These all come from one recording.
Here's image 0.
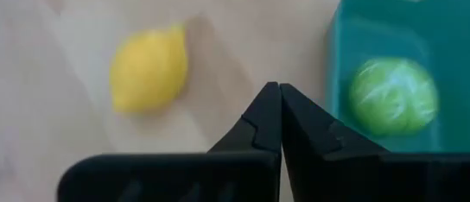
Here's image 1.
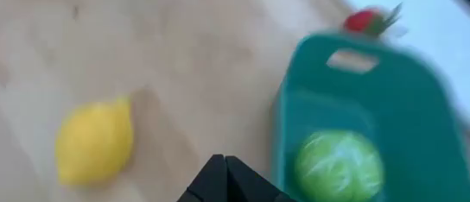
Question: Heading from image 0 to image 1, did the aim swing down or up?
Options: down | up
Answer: up

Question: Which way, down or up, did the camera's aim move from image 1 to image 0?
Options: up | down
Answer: down

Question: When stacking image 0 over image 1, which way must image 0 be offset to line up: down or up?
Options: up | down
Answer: down

